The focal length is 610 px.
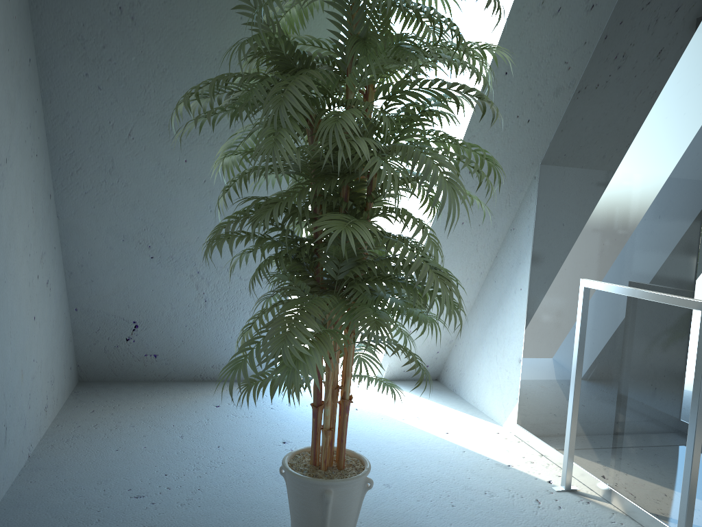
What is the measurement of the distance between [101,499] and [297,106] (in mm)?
1553

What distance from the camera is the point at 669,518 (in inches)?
82.4

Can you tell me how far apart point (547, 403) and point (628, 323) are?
0.67 metres

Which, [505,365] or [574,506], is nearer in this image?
[574,506]

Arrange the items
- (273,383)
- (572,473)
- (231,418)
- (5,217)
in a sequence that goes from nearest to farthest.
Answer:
(273,383) → (5,217) → (572,473) → (231,418)

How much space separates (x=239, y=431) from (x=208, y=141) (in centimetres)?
135

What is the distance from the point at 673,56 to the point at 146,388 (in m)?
3.02

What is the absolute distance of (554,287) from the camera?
2807 mm

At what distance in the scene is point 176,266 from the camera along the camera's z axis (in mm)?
3045

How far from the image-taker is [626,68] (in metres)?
2.40

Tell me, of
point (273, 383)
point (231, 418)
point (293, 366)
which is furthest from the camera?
point (231, 418)

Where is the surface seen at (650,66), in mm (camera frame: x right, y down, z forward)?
(1122, -739, 2279)

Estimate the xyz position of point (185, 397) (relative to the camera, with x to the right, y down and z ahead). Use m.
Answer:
(-0.91, 0.74, 3.33)

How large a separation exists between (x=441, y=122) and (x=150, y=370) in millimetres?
2462

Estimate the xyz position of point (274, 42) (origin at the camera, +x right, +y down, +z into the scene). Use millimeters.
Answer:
(-218, -632, 1737)

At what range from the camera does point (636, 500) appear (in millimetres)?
2246

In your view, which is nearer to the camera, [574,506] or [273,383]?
[273,383]

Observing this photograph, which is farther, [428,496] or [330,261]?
[428,496]

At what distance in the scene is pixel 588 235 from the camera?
2588 millimetres

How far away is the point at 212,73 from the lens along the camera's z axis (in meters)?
2.41

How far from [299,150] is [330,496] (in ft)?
3.32

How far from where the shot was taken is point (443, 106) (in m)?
1.86

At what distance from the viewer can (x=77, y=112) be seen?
7.97ft
